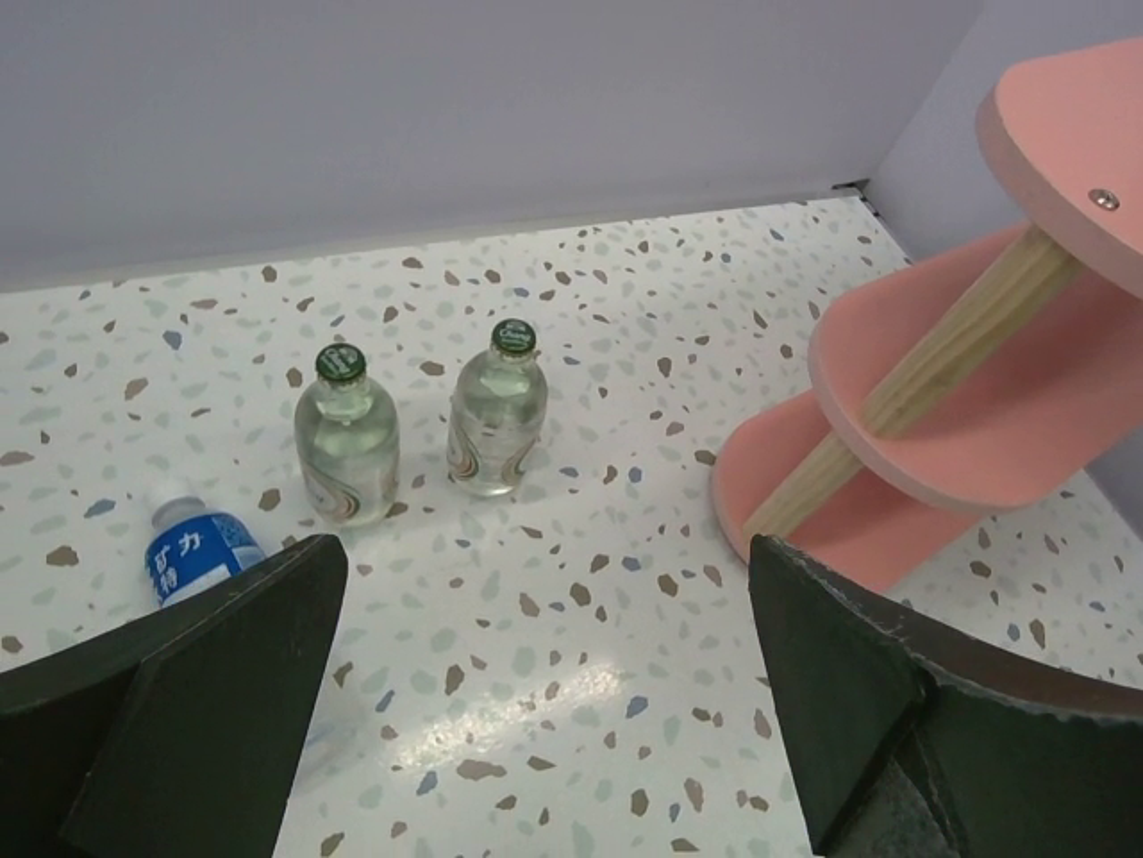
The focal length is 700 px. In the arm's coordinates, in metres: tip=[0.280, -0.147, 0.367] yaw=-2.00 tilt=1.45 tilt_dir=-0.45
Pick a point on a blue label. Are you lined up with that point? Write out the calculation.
Blue label: at (200, 553)
Going straight down, the gripper lands at: (449, 791)
Offset right in the image ≈ -0.165 m
Offset up in the image ≈ 0.117 m
Image right, in the arm's axes = (cos(yaw), sin(yaw)) = (cos(-2.00), sin(-2.00)) = (-0.416, -0.909)
Image up, in the arm's axes = (-sin(yaw), cos(yaw)) = (0.909, -0.416)
Move = offset right × image right + offset up × image up = -0.165 × (-0.416, -0.909) + 0.117 × (0.909, -0.416) = (0.175, 0.101) m
Goal = tip + move = (0.280, -0.147) + (0.175, 0.101) = (0.455, -0.046) m
Distance to move = √(0.175² + 0.101²) = 0.202 m
Lined up (within 0.02 m)? 0.202 ≥ 0.02, so no
